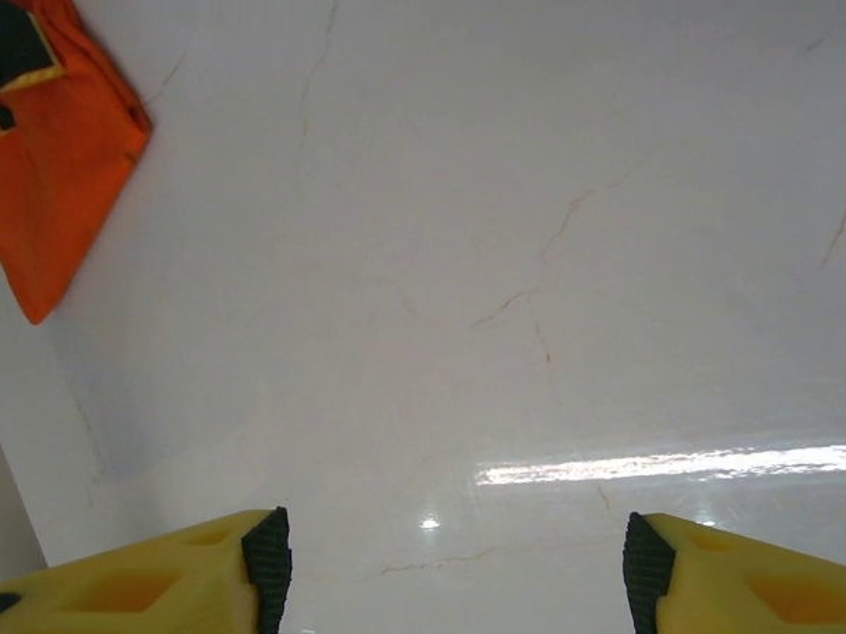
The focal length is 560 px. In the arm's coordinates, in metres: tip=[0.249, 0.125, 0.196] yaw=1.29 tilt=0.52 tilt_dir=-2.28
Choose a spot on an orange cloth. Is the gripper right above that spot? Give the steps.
Orange cloth: at (71, 152)
Where the gripper would land: (647, 322)
Offset right in the image ≈ -0.404 m
Offset up in the image ≈ 0.085 m
Image right, in the arm's axes = (cos(yaw), sin(yaw)) = (cos(1.29), sin(1.29)) = (0.277, 0.961)
Image up, in the arm's axes = (-sin(yaw), cos(yaw)) = (-0.961, 0.277)
Move = offset right * image right + offset up * image up = -0.404 * (0.277, 0.961) + 0.085 * (-0.961, 0.277) = (-0.194, -0.365) m
New position = tip + move = (0.249, 0.125) + (-0.194, -0.365) = (0.055, -0.240) m
Distance to move = sqrt((-0.194)^2 + (-0.365)^2) = 0.413 m
Lined up (within 0.02 m)? 0.413 >= 0.02, so no
